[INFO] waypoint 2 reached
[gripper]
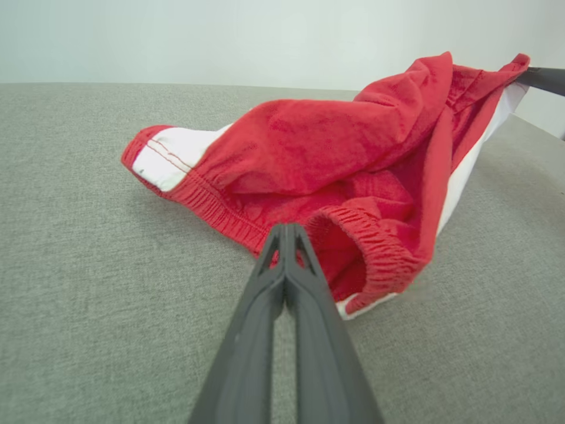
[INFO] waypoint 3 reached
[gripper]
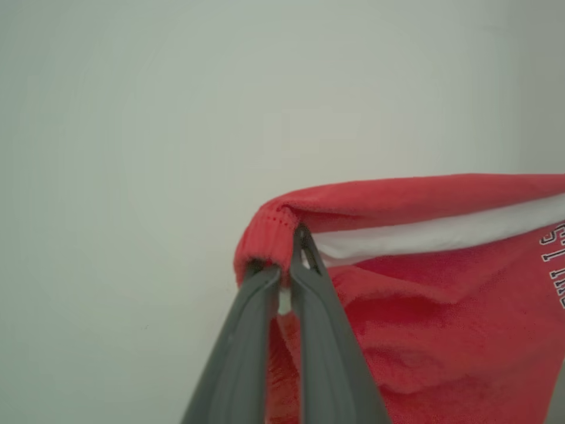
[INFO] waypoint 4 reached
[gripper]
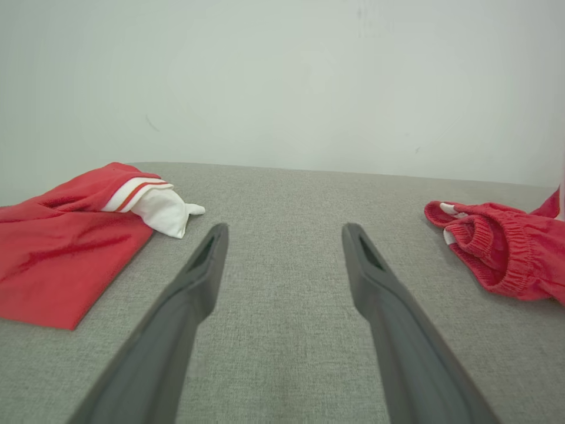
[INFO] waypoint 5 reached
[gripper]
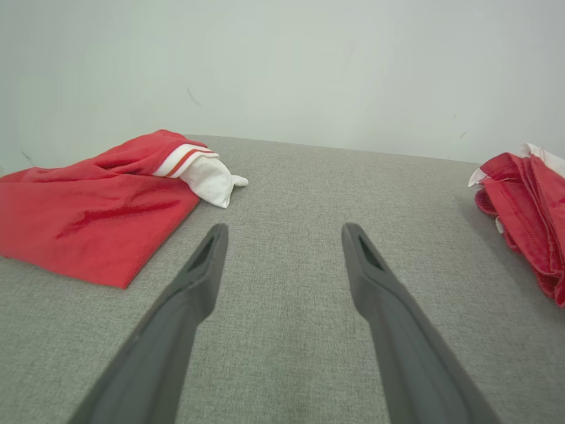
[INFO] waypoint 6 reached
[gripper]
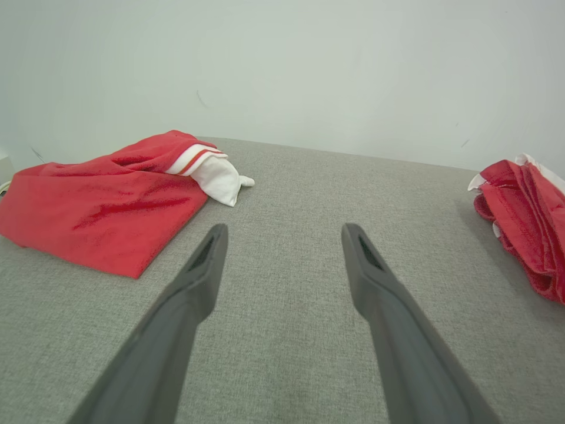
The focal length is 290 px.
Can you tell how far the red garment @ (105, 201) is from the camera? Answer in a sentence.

The camera is separated from the red garment @ (105, 201) by 21.8 centimetres.

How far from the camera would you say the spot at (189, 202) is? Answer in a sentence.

The camera is separated from the spot at (189, 202) by 25.7 centimetres.

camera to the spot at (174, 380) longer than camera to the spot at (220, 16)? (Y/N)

N

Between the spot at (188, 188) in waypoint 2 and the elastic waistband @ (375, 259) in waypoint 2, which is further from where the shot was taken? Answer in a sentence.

Comparing how far the elastic waistband @ (375, 259) in waypoint 2 and the spot at (188, 188) in waypoint 2 are from the camera, the farther is the spot at (188, 188) in waypoint 2.

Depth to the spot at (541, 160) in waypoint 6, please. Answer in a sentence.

The depth of the spot at (541, 160) in waypoint 6 is 58.9 centimetres.

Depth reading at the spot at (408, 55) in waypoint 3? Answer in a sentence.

Seen from the camera, the spot at (408, 55) in waypoint 3 lies at a depth of 42.9 centimetres.

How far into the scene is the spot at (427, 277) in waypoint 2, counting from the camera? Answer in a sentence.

Seen from the camera, the spot at (427, 277) in waypoint 2 lies at a depth of 18.3 centimetres.

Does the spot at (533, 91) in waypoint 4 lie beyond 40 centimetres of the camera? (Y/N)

Y

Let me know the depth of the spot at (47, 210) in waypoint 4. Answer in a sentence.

The distance between the lens and the spot at (47, 210) in waypoint 4 is 20.8 centimetres.

